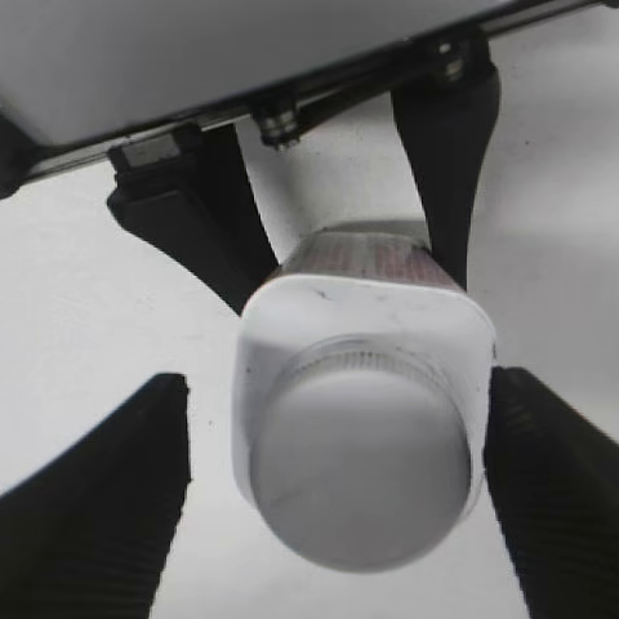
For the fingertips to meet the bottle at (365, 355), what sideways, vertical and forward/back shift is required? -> 5 millimeters to the right / 14 millimeters up / 1 millimeter back
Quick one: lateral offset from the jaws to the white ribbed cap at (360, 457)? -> 4 millimeters to the right
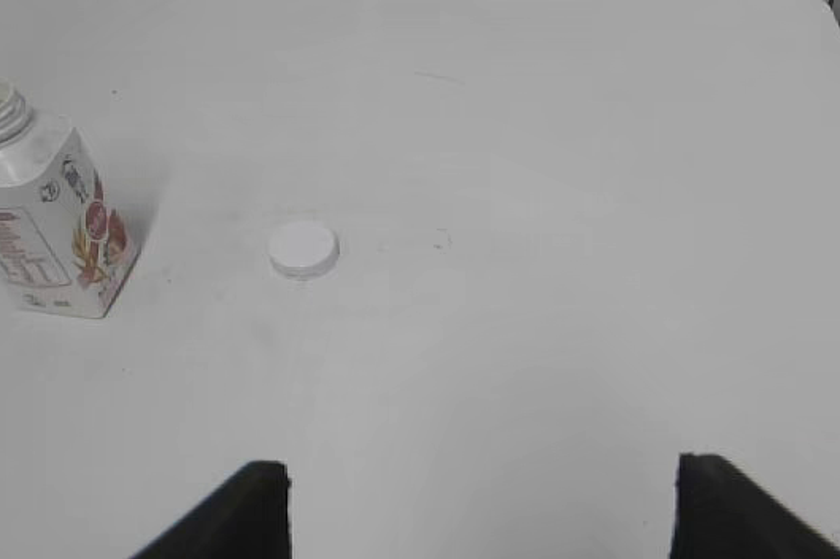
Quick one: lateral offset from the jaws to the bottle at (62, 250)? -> 208 millimeters to the left
